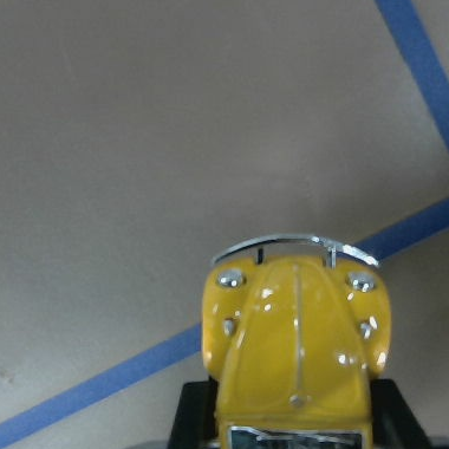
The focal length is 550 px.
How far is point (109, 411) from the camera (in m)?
0.220
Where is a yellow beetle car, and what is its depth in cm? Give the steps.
Location: (297, 324)
Edges: (206, 368), (383, 368)
Apparent size = 383 − 206 = 177 px
Actual size ≈ 4.7 cm
Distance from the camera = focal length × actual size ÷ apparent size = 550 × 4.7 ÷ 177 = 14.6 cm
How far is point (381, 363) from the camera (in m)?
0.145
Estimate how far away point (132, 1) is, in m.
0.193
